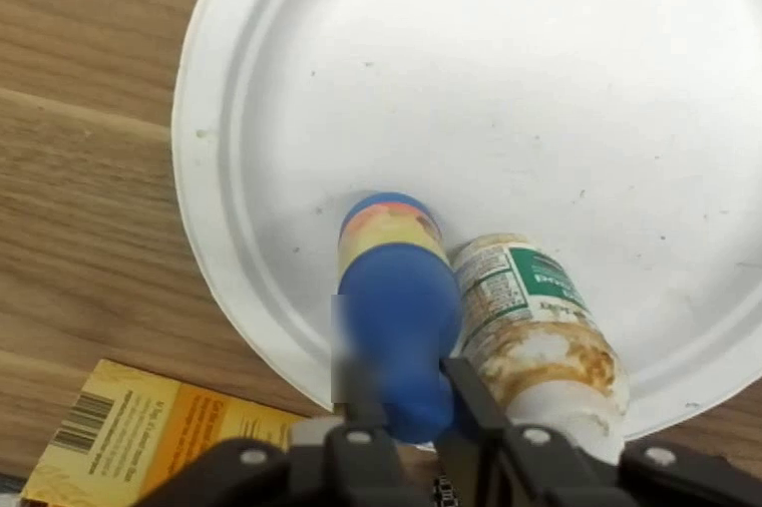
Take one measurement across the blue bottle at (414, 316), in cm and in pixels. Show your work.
Physical size ≈ 3.0 cm
Opposite edges: (342, 324), (461, 311)
Size in pixels = √((461 − 342)² + (324 − 311)²) = 120 px
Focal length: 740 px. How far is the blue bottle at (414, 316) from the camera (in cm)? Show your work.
Depth = focal length × physical size ÷ size in pixels = 740 × 3.0 ÷ 120 = 18.5 cm
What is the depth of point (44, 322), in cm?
29.0
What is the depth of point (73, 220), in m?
0.269
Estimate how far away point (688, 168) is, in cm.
23.5
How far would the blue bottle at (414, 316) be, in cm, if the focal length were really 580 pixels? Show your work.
Depth = focal length × physical size ÷ size in pixels = 580 × 3.0 ÷ 120 = 14.5 cm
